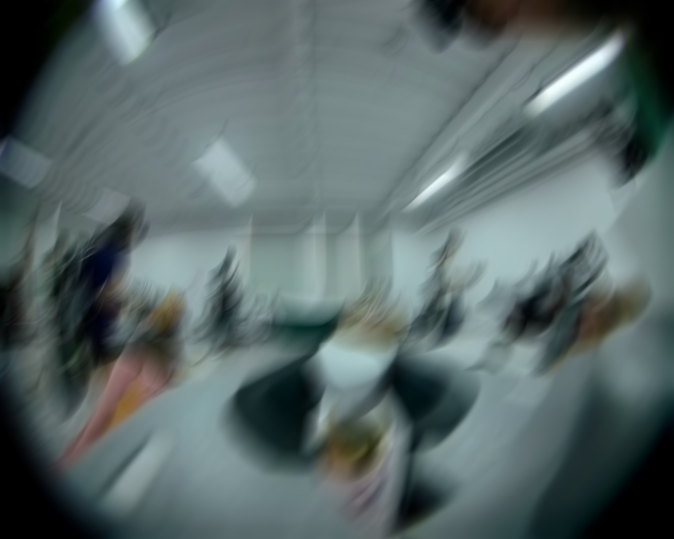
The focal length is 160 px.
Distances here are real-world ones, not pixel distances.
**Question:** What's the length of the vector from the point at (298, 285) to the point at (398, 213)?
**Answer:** 10.2 ft

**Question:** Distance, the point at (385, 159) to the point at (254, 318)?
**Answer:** 12.1 ft

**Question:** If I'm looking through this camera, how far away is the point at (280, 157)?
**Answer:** 7.1 ft

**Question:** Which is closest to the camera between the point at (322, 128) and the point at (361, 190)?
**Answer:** The point at (322, 128)

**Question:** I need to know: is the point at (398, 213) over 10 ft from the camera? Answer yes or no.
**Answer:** Yes

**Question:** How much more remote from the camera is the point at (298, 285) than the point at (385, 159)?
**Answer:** 3.6 ft

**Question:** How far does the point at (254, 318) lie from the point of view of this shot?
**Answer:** 8.6 ft

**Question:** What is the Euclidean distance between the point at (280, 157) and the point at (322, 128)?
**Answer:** 2.8 ft

